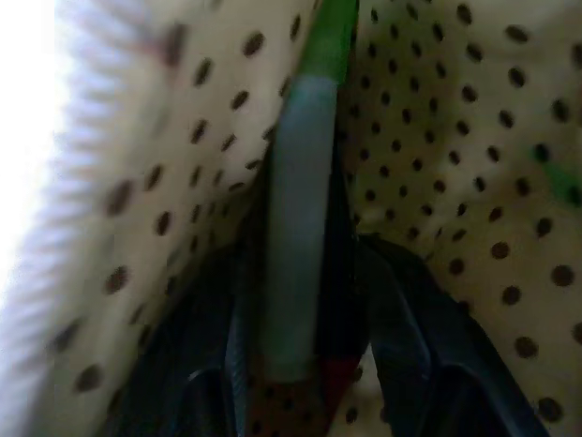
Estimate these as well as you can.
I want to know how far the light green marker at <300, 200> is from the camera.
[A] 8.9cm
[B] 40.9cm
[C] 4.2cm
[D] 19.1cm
A

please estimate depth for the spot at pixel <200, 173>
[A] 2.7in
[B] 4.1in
A

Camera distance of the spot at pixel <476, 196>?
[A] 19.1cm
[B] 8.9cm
B

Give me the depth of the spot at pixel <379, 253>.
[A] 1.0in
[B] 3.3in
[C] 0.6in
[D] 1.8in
B

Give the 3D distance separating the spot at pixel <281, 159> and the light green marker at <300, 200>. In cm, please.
1.5cm

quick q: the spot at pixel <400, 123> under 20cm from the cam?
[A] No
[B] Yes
B

